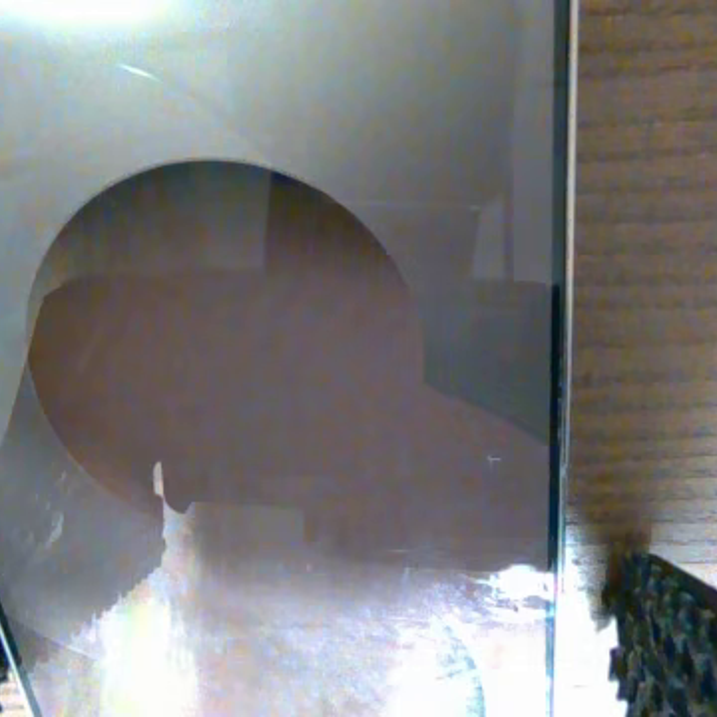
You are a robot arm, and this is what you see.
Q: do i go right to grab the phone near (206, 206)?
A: No
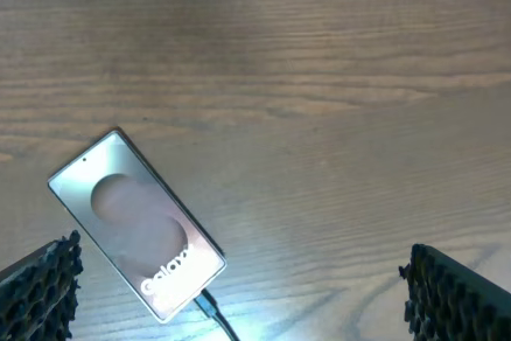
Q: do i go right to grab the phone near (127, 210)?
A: No
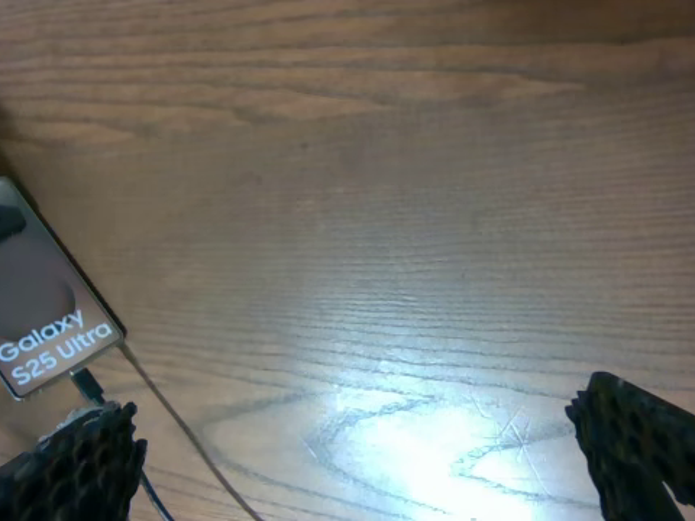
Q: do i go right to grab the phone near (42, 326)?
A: No
